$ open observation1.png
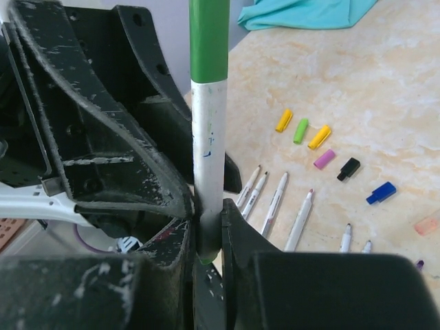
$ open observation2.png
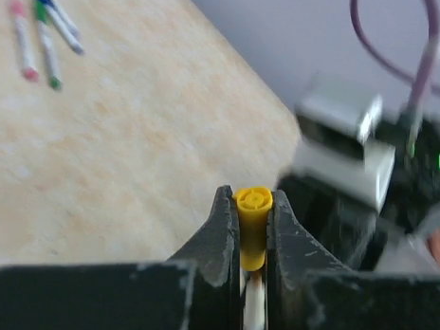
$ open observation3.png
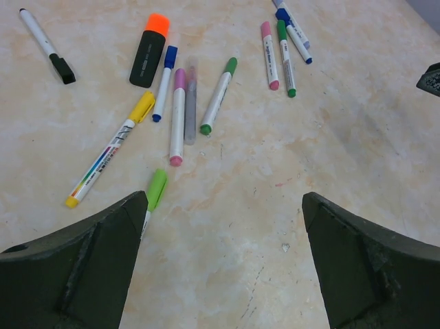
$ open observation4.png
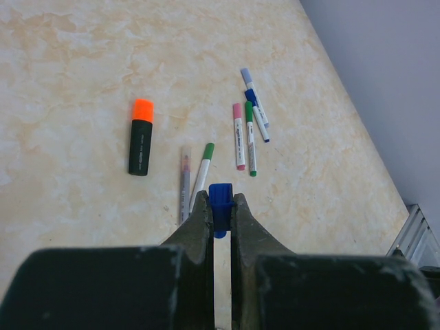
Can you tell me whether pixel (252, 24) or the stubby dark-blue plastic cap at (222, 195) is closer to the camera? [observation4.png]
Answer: stubby dark-blue plastic cap at (222, 195)
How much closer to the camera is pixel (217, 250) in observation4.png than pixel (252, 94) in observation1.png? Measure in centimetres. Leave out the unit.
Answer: 44.7
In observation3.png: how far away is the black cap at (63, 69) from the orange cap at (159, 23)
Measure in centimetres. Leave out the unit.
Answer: 12.7
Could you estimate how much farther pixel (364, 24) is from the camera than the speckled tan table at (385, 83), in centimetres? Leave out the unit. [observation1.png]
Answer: 7.3
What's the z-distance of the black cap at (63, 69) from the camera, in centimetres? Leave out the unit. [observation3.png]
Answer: 26.9
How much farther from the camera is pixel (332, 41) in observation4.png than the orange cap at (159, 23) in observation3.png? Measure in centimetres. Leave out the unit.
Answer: 43.8
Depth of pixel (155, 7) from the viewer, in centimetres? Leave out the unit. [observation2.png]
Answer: 68.7
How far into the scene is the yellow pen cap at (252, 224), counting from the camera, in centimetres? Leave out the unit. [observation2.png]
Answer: 10.4
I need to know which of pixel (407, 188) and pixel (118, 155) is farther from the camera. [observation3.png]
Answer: pixel (407, 188)
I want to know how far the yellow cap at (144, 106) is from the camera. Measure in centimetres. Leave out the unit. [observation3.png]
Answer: 28.2
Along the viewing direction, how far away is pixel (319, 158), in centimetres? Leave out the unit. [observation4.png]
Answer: 58.0
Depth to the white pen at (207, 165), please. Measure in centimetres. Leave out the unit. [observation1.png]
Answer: 10.1
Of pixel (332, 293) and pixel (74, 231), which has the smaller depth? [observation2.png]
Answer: pixel (332, 293)
